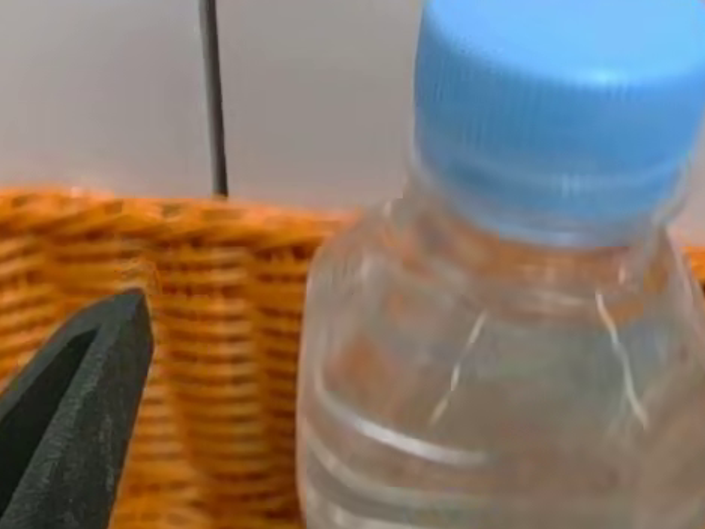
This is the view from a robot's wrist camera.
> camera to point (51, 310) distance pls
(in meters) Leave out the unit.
0.25
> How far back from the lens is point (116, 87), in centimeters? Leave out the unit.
24
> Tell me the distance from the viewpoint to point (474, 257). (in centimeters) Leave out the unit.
13
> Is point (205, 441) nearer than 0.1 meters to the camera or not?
no
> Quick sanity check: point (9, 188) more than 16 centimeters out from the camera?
yes
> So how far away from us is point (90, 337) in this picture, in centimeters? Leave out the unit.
11
